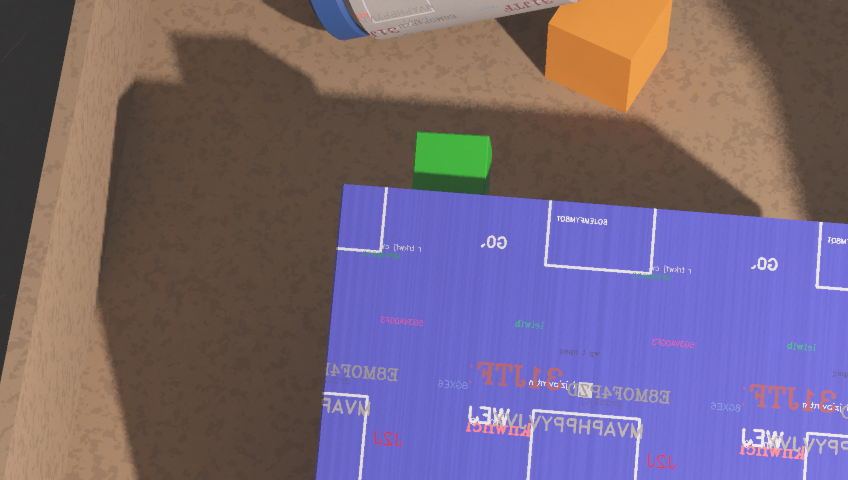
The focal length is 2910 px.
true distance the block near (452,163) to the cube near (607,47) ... 13 cm
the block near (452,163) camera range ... 114 cm
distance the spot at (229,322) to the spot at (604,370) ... 19 cm
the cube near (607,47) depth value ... 124 cm
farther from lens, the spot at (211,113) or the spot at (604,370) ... the spot at (211,113)
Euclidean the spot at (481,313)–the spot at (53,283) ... 16 cm
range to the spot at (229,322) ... 121 cm
